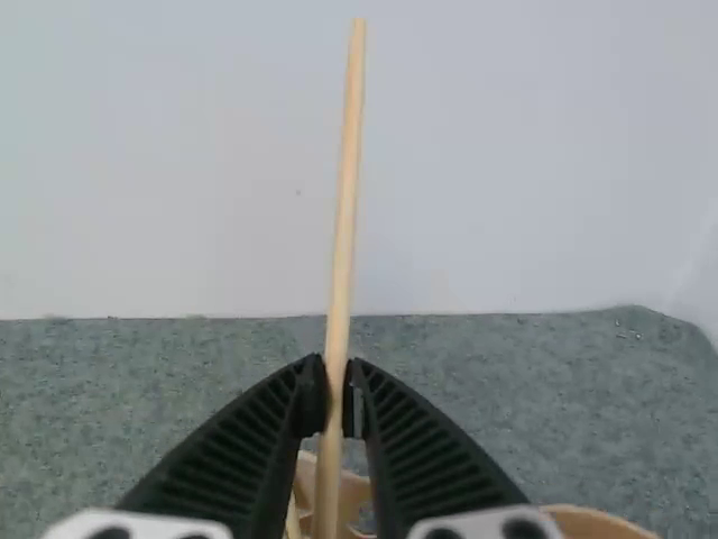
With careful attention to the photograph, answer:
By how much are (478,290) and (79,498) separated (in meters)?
0.374

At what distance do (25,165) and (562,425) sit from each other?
0.458m

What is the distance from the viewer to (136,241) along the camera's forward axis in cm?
42.1

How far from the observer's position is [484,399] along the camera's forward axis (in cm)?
42.2

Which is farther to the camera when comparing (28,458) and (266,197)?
(266,197)

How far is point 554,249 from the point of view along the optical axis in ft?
1.656

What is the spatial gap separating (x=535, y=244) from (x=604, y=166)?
9.2cm

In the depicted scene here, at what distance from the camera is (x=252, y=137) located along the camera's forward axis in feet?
1.281

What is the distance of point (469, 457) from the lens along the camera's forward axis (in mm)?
92

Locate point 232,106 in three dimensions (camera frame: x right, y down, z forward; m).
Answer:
(-0.102, -0.122, 0.376)

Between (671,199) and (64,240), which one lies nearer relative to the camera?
(64,240)

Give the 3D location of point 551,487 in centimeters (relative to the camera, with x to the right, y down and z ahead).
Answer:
(12.8, 15.4, 36.0)

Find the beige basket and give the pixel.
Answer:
(583, 520)

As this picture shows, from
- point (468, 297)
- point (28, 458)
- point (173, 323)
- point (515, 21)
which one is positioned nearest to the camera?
point (28, 458)

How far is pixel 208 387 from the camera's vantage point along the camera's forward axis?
0.395 meters

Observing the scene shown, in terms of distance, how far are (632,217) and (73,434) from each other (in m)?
0.512

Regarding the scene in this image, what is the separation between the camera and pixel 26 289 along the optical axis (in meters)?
0.426

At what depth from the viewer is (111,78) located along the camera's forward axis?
35.1 cm
